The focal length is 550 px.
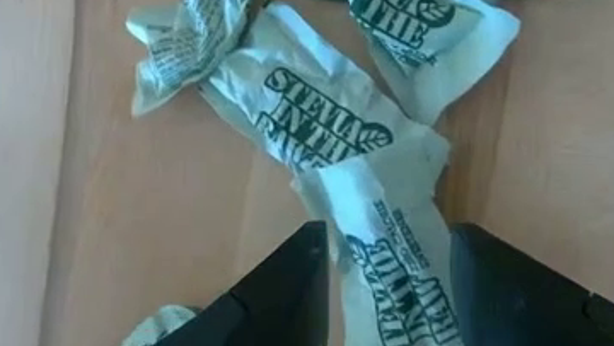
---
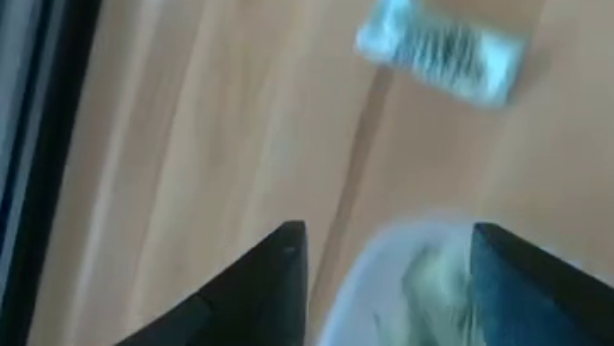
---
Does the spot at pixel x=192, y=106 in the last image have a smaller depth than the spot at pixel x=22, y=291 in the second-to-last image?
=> no
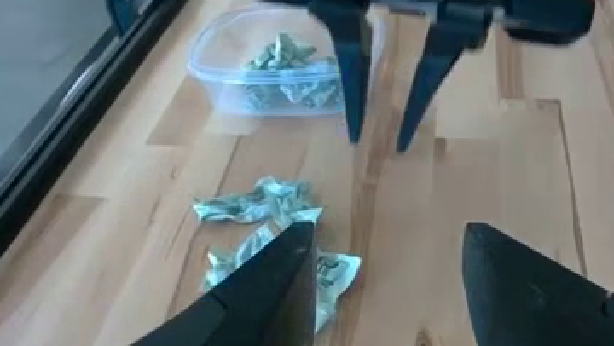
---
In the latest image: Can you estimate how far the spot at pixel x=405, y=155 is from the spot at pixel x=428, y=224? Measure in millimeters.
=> ~60 mm
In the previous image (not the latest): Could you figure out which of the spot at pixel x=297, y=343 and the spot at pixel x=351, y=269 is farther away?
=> the spot at pixel x=351, y=269
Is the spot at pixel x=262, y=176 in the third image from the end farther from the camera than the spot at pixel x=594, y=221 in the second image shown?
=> no
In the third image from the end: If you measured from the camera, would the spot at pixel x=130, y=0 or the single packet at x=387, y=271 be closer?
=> the single packet at x=387, y=271
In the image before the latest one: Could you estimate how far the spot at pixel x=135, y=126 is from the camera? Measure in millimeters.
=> ~251 mm
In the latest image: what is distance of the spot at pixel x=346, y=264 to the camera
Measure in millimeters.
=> ~309 mm
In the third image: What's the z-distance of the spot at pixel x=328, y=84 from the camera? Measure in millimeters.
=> ~401 mm
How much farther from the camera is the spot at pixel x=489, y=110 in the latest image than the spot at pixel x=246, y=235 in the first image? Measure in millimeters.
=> 253 mm
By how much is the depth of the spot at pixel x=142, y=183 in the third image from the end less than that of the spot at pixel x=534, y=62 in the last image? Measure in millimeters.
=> 274 mm
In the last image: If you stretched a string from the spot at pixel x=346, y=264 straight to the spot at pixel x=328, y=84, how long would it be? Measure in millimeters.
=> ~148 mm
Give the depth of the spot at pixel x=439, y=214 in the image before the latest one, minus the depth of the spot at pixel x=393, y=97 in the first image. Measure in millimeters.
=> 78 mm
